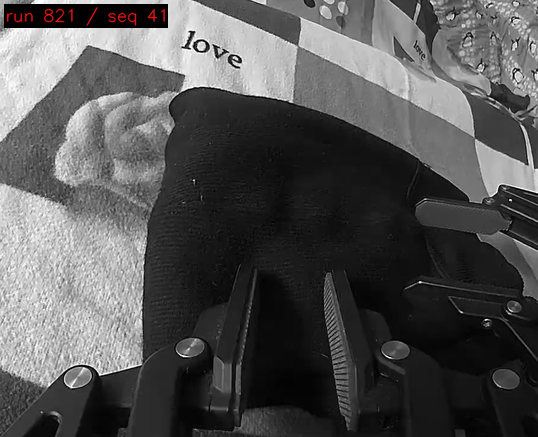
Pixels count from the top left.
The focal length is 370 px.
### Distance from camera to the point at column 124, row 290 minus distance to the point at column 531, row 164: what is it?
-11.8 in

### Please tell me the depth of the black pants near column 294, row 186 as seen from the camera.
6.1 in

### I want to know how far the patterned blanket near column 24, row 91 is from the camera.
7.4 in

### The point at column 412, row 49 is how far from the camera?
32.5 in

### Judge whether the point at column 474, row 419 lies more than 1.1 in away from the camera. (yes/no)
Yes

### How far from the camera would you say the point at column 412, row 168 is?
8.1 in

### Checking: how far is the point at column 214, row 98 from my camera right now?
6.8 in

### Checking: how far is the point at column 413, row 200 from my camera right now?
7.9 in

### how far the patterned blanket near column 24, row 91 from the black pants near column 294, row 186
7.3 in

